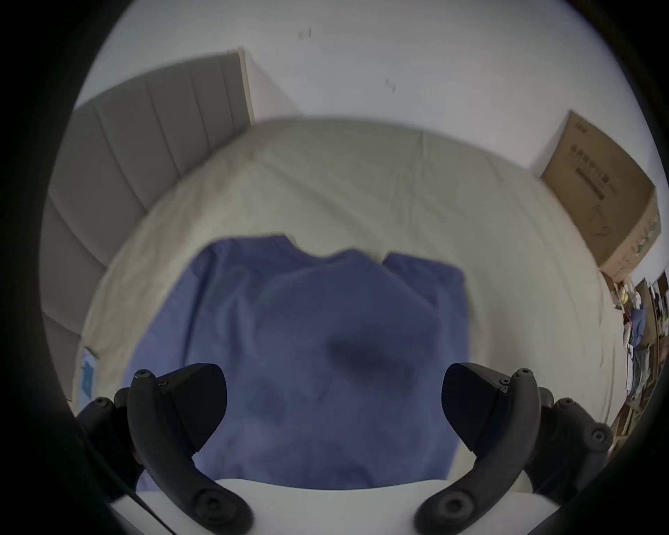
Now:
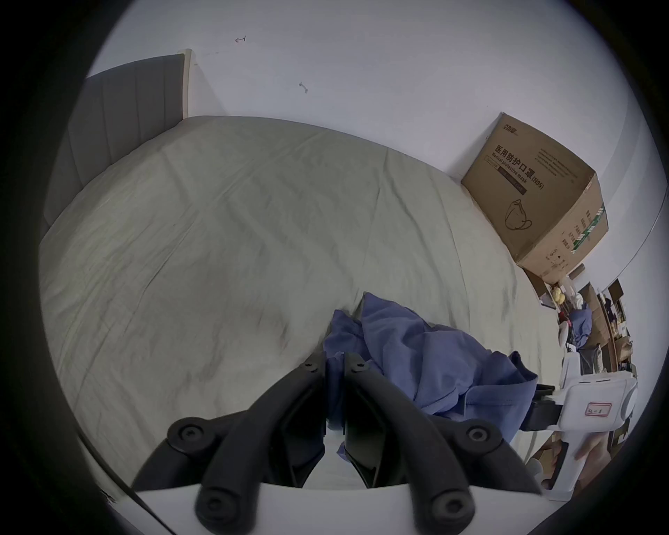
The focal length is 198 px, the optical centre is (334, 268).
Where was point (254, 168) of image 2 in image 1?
[402, 178]
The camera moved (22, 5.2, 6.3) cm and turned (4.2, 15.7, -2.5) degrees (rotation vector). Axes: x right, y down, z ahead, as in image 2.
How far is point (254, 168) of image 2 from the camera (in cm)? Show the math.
Same point in image 1: (402, 178)
Lens distortion: too large to triangulate
Estimated depth ≈ 37.8 cm
